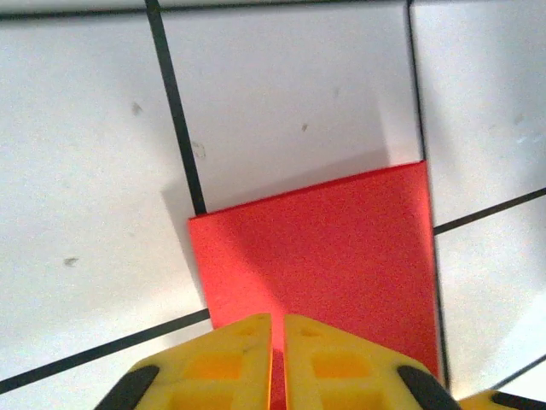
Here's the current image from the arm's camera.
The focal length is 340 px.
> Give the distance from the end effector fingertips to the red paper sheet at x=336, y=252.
52 millimeters.
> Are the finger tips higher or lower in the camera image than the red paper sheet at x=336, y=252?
Lower.
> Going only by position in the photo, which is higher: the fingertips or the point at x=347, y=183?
The point at x=347, y=183.
